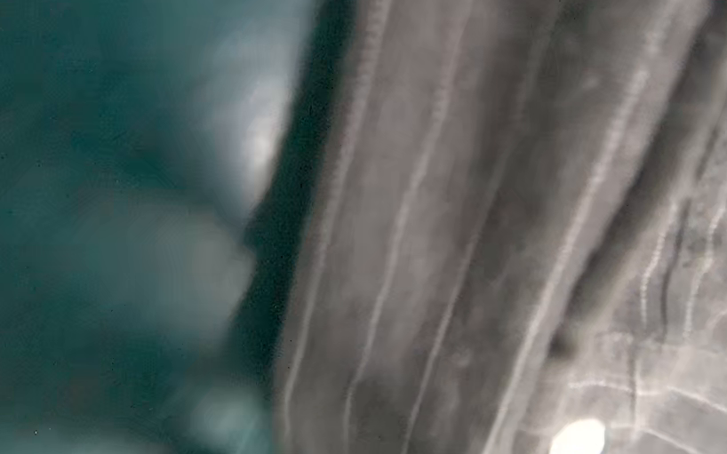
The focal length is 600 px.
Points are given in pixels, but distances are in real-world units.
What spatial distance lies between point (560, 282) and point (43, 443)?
0.073 m

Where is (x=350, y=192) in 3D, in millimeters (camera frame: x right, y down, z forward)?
(-2, -4, 73)

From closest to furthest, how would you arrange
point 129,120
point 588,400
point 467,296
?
point 129,120
point 467,296
point 588,400

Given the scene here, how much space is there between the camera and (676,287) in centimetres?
11.0

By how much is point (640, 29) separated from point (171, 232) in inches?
2.33

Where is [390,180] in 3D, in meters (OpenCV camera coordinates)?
(0.003, -0.005, 0.074)

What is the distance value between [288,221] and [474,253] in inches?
1.02

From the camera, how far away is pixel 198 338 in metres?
0.078

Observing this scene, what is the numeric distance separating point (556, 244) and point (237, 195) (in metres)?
0.043

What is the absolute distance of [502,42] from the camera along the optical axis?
0.235 ft

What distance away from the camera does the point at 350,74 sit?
66 millimetres

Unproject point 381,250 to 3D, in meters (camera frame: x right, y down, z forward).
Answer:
(0.002, 0.003, 0.077)

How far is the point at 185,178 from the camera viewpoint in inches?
2.60

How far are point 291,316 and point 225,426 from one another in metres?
0.022

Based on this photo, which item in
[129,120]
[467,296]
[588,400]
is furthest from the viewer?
[588,400]

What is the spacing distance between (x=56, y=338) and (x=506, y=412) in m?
0.063

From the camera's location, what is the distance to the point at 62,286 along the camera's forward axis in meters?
0.066

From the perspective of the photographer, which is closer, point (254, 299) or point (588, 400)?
point (254, 299)

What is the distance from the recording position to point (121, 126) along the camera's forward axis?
0.197ft

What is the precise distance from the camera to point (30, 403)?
73 millimetres

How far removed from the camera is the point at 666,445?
0.132 meters

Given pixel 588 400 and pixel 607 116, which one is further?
pixel 588 400

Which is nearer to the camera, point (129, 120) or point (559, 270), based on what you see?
point (129, 120)
